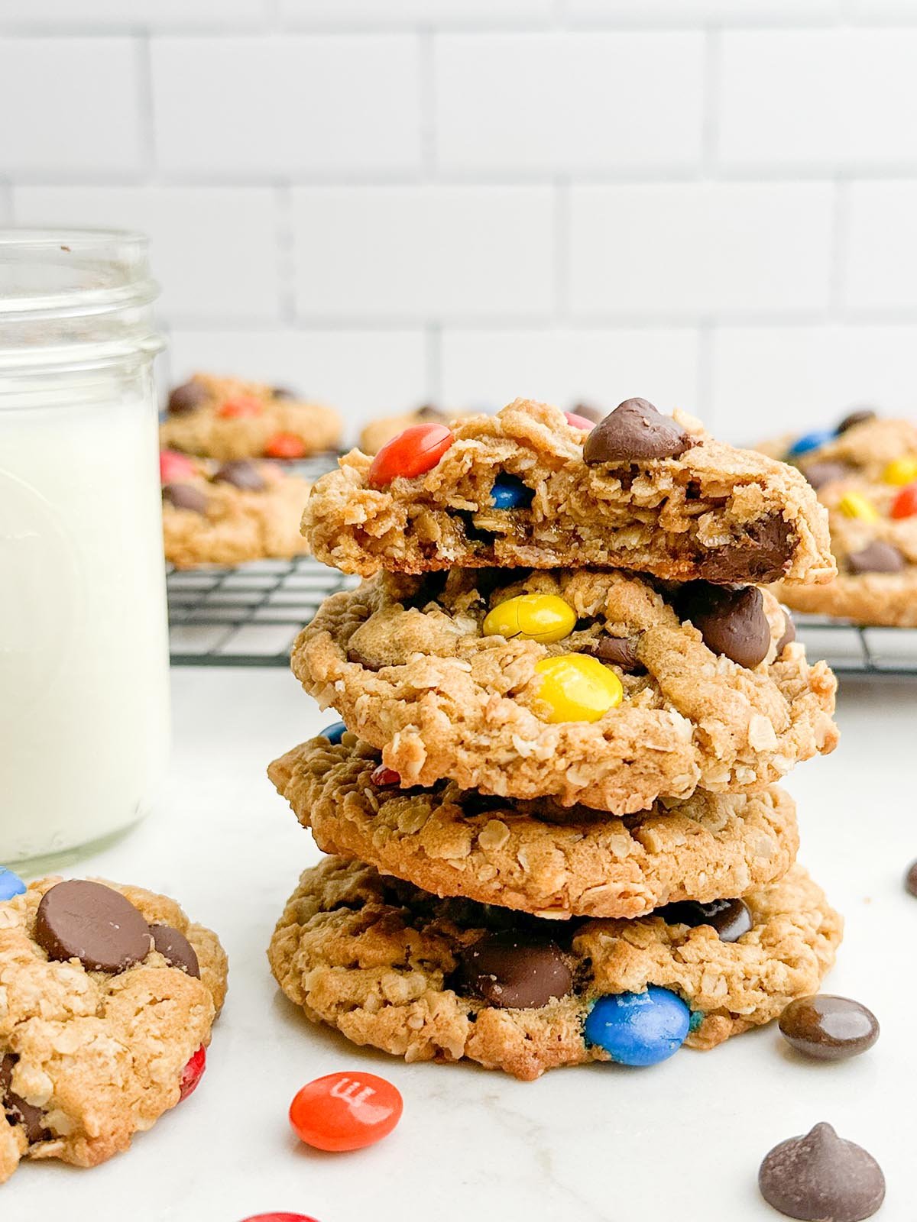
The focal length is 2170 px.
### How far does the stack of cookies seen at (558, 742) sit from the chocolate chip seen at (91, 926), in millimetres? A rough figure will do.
65 millimetres

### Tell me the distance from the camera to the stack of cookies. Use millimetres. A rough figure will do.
261 millimetres

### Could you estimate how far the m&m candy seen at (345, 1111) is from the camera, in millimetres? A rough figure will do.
261 millimetres

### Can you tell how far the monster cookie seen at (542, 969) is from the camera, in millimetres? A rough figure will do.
279 millimetres

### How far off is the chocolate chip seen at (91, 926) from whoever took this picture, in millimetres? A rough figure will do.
276 millimetres

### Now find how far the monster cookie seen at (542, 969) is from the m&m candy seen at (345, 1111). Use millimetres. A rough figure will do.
34 millimetres

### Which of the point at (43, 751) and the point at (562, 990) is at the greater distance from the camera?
the point at (43, 751)

